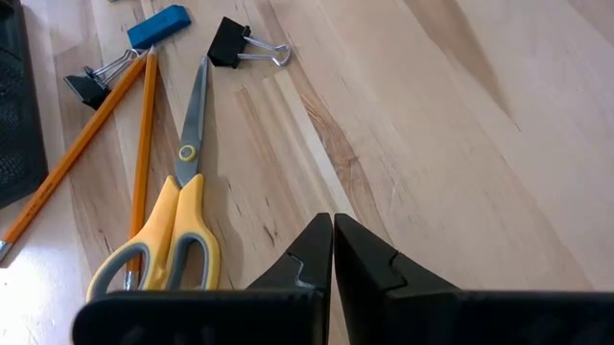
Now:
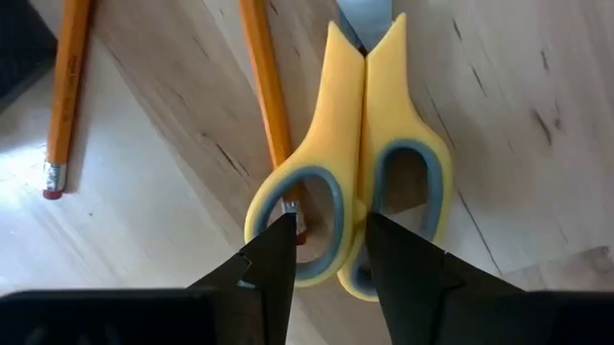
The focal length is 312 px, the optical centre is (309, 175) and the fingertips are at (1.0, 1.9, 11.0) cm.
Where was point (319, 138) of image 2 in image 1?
[147, 228]
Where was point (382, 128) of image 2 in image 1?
[181, 226]
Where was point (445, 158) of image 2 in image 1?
[211, 244]
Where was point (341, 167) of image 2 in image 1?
[154, 245]
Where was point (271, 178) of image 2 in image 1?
[116, 251]
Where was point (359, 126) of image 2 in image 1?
[171, 224]
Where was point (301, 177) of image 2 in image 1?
[137, 254]
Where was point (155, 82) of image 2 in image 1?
[87, 201]
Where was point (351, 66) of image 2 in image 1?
[171, 193]
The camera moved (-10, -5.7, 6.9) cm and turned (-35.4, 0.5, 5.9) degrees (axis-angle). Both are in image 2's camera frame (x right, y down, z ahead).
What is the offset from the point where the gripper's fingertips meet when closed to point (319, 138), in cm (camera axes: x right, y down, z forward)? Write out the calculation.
In image 1: (147, 228)
Lens distortion: small
Corrected for the turn = (147, 228) rotated by (35.4, -0.5, -5.9) degrees = (127, 44)
Shift in x = 127 - 319 = -192 px
Pixels from centre = 127 - 309 = -182 px
Depth = (focal length × move right - pixels from centre × move ahead) / shift = (312 × (-10) - (-182) × 6.9) / (-192) = (-3120 - (-1255.8)) / (-192) = -1864.2 / (-192) = 9.7 cm
Right of the camera = (x - centre x) × depth / focal length = (319 - 309) × 9.7 / 312 = 0.3 cm
Down from the camera = (y - centre y) × depth / focal length = (138 - 175) × 9.7 / 312 = -1.2 cm
Offset = (right, down, depth) - fingertips = (0.3, -1.2, 9.7) - (1.0, 1.9, 11.0) = (-0.7, -3.1, -1.3) cm
If I closed now, would that point be between the fingertips? no
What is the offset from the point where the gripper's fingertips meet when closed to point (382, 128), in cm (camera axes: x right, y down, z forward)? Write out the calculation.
In image 1: (181, 226)
Lens distortion: small
Corrected for the turn = (181, 226) rotated by (35.4, -0.5, -5.9) degrees = (162, 38)
Shift in x = 162 - 382 = -220 px
Pixels from centre = 162 - 309 = -147 px
Depth = (focal length × move right - pixels from centre × move ahead) / shift = (312 × (-10) - (-147) × 6.9) / (-220) = (-3120 - (-1014.3)) / (-220) = -2105.7 / (-220) = 9.6 cm
Right of the camera = (x - centre x) × depth / focal length = (382 - 309) × 9.6 / 312 = 2.2 cm
Down from the camera = (y - centre y) × depth / focal length = (128 - 175) × 9.6 / 312 = -1.4 cm
Offset = (right, down, depth) - fingertips = (2.2, -1.4, 9.6) - (1.0, 1.9, 11.0) = (1.2, -3.3, -1.4) cm
If I closed now, would that point be between the fingertips? no
